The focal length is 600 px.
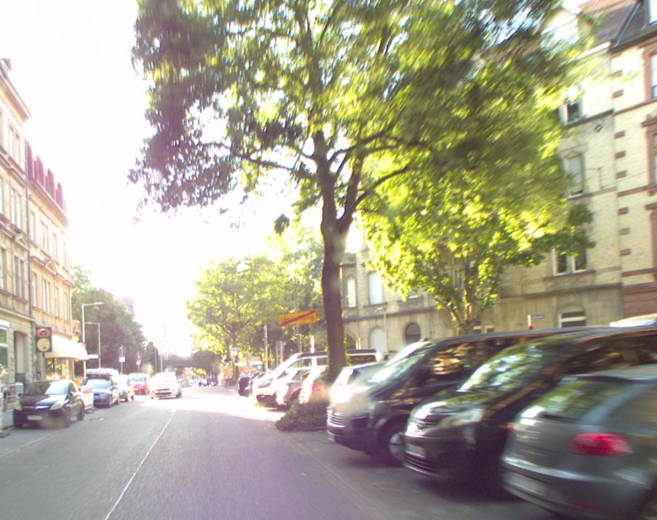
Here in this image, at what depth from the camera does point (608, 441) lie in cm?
485

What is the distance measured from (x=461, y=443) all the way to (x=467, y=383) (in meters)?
1.59

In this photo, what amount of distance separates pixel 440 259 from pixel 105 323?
52.5 m

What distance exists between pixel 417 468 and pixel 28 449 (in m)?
8.86

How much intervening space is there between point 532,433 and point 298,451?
6.22m

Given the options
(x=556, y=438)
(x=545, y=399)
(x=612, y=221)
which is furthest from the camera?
(x=612, y=221)

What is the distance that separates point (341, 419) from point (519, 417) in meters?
4.05

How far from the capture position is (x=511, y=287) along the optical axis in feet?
115

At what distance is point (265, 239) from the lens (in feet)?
65.8

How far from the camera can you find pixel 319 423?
14138 mm

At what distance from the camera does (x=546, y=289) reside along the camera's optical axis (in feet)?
112

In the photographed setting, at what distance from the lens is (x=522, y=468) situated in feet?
17.7

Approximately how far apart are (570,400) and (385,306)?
114ft

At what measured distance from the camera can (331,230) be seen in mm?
15442

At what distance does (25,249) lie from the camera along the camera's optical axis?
3020cm

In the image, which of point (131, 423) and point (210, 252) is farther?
point (210, 252)

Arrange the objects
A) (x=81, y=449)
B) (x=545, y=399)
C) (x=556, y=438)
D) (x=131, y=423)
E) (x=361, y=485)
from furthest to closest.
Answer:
(x=131, y=423), (x=81, y=449), (x=361, y=485), (x=545, y=399), (x=556, y=438)

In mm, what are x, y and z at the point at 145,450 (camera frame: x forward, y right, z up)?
(10777, -3536, -3596)

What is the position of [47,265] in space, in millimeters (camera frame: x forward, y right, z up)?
(33849, -16891, -107)

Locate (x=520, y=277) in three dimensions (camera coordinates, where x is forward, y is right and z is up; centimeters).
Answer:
(3487, 971, -120)

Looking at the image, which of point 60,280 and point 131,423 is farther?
point 60,280

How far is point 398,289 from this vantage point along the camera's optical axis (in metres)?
33.0

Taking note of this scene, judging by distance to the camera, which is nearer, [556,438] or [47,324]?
[556,438]
